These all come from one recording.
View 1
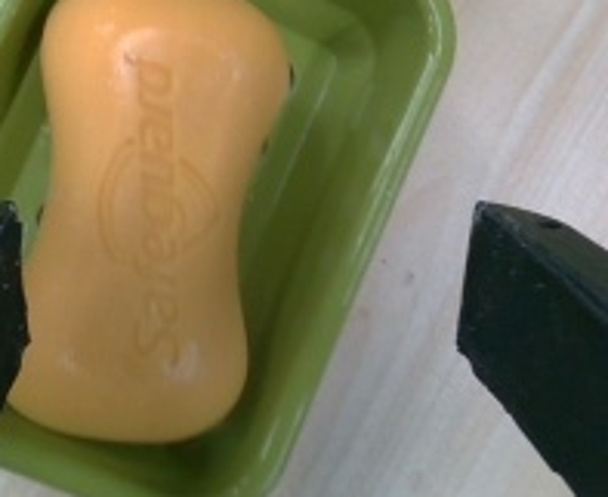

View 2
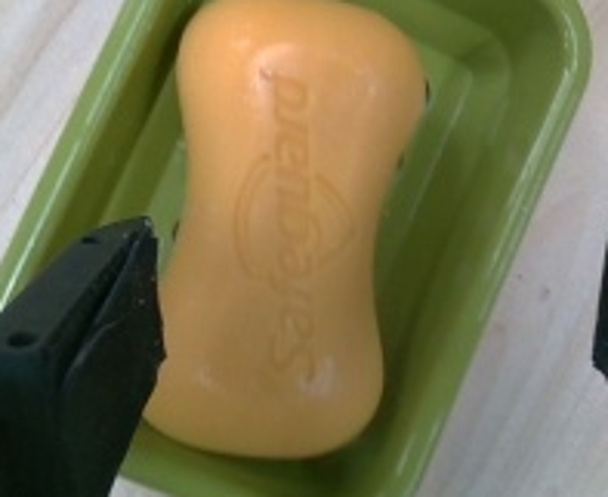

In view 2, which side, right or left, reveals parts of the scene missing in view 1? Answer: left
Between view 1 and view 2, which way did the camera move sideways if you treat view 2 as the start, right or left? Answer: right
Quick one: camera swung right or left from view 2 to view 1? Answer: right
